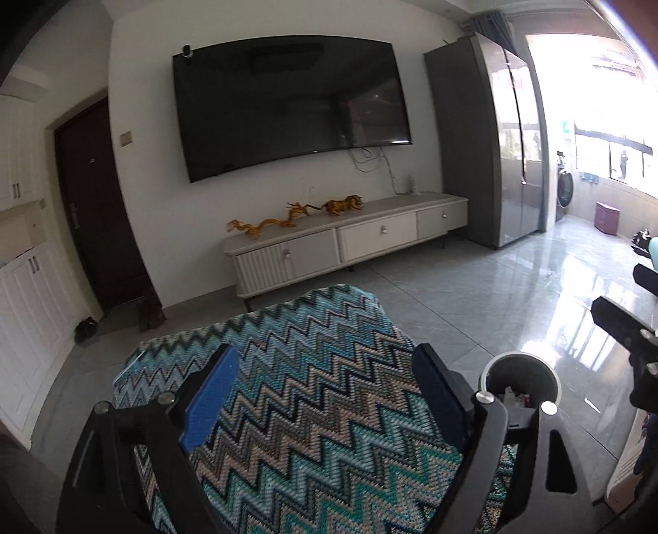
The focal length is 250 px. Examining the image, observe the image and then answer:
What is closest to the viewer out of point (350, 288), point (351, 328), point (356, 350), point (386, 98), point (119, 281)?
point (356, 350)

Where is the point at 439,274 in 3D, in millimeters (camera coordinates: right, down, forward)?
(736, -15, 1516)

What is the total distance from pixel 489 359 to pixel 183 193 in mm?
1797

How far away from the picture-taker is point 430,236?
5.711ft

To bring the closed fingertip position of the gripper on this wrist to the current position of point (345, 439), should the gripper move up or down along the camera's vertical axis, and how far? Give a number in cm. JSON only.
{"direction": "down", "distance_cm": 17.1}

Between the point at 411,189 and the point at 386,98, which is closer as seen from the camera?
the point at 386,98

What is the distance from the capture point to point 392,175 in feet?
5.793

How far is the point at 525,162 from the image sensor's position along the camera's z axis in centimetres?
144.4

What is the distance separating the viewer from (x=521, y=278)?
1.284 meters

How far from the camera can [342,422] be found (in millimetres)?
295

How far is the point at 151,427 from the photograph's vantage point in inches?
2.13

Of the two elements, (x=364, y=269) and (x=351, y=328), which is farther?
(x=364, y=269)

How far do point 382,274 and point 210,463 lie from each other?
1519 mm

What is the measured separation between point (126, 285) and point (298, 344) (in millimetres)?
2269

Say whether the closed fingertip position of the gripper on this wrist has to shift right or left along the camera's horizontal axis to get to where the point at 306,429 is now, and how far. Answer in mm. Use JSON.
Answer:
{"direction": "left", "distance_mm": 24}

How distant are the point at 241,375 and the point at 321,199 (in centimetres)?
140.8

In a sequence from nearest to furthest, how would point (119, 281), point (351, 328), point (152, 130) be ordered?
point (351, 328)
point (152, 130)
point (119, 281)

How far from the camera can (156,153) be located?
44.59 inches

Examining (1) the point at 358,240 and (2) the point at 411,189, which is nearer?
(1) the point at 358,240

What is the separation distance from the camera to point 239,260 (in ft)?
4.262

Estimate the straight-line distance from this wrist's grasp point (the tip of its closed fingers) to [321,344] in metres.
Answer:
0.326

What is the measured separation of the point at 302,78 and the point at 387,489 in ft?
5.931

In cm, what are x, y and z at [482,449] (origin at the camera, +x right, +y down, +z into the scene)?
(4.2, 4.6, 4.6)

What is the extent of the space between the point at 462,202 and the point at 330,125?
3.863ft

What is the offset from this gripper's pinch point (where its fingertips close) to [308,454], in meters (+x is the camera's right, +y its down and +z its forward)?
(-0.021, 0.186, 0.126)

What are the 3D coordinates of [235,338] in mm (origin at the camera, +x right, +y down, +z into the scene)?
(-187, 128, 493)

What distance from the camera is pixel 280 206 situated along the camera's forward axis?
153.7 centimetres
